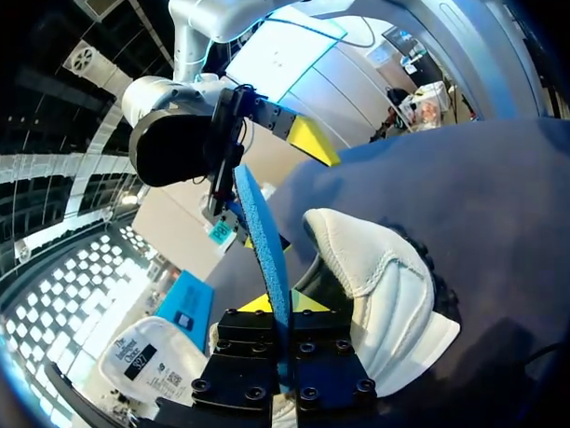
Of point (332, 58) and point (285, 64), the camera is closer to point (285, 64).
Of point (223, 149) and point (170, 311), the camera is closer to point (223, 149).
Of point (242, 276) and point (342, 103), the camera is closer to point (242, 276).
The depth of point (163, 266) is 354 centimeters.
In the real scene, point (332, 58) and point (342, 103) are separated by 65 centimeters, point to point.
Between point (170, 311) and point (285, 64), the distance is 192 centimeters.
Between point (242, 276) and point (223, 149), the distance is 43 centimeters.
